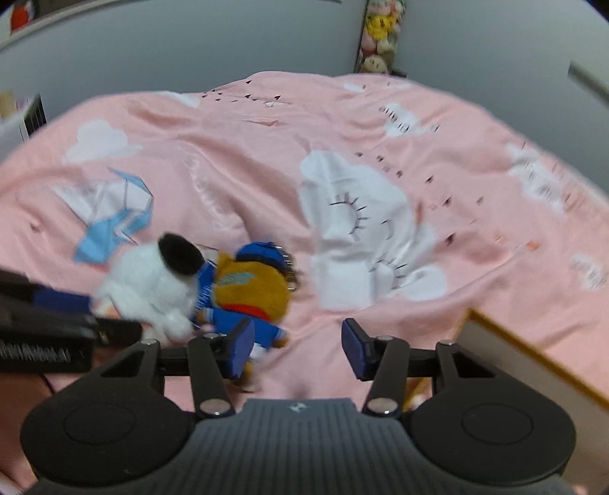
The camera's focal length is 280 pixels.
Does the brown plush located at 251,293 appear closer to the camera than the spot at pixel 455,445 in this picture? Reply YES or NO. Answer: NO
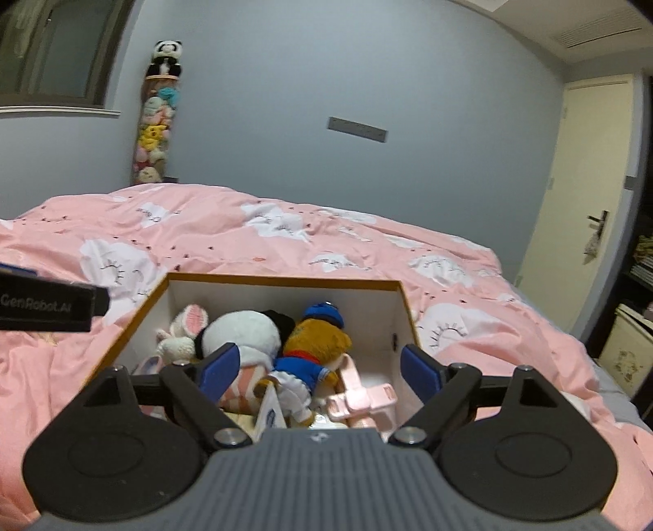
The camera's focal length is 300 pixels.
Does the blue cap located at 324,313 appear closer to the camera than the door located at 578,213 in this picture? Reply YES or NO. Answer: YES
